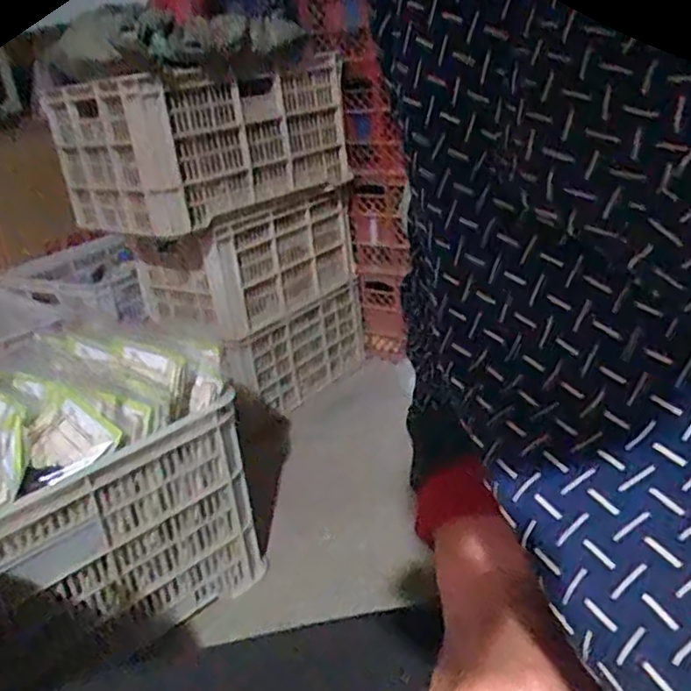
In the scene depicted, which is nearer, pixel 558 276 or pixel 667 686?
pixel 667 686

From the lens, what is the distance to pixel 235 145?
4.051ft

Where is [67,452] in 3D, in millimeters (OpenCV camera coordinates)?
(-340, 130, 827)

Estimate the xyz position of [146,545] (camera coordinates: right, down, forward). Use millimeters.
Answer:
(-262, 263, 889)

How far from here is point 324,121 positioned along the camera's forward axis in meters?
1.407

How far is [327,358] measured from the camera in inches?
61.87

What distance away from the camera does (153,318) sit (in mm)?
1569

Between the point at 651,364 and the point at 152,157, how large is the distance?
110.3 centimetres

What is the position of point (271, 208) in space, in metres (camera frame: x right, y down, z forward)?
(-0.148, -0.274, 1.350)

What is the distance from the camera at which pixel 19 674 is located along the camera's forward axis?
79.0 cm

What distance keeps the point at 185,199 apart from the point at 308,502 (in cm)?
56.9

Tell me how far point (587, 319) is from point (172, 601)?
0.874 meters

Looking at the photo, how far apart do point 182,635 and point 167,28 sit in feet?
3.356

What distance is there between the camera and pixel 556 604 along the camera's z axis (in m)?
0.165

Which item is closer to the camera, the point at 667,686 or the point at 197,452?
the point at 667,686

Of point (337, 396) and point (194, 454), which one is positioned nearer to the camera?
point (194, 454)

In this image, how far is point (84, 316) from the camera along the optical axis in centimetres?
144.6

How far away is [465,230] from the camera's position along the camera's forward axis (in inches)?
9.14

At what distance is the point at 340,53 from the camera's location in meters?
1.432

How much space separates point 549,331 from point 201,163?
3.568 ft

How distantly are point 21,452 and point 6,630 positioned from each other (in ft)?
0.672

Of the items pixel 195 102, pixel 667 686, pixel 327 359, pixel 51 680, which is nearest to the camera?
pixel 667 686

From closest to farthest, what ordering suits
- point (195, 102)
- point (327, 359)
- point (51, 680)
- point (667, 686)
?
point (667, 686)
point (51, 680)
point (195, 102)
point (327, 359)
